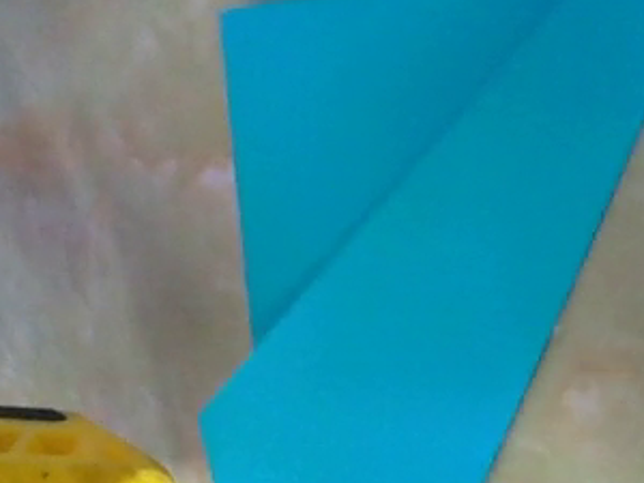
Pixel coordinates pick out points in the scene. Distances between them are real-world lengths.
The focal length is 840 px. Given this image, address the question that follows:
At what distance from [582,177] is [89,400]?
0.190m

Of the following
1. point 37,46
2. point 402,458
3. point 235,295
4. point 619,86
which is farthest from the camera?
point 37,46

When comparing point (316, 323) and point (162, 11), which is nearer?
point (316, 323)

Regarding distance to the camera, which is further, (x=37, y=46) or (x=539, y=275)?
(x=37, y=46)

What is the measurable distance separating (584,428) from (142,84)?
126mm

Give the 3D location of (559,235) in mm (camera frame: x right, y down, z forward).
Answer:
(32, -1, 110)

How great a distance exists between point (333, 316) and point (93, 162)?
0.358 ft

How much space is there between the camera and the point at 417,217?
12.2cm

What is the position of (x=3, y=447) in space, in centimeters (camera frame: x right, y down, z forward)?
(-7.0, 4.6, 18.5)

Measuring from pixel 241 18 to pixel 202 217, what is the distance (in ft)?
0.162

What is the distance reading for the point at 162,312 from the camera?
0.678 ft

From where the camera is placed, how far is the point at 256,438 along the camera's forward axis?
0.148m

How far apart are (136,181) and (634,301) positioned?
0.431 ft

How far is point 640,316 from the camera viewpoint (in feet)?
0.342

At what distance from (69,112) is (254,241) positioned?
9.0 centimetres

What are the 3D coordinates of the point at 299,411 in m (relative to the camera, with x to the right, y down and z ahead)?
(-0.004, 0.029, 0.142)

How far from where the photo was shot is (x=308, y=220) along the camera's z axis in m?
0.147

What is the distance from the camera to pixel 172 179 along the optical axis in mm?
190

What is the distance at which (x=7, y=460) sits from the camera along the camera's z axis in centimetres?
17.4

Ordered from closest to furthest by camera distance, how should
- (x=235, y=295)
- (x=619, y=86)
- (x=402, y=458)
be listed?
(x=619, y=86) < (x=402, y=458) < (x=235, y=295)

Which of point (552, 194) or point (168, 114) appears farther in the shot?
point (168, 114)

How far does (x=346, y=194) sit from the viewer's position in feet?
0.453

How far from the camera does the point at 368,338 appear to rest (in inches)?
5.17
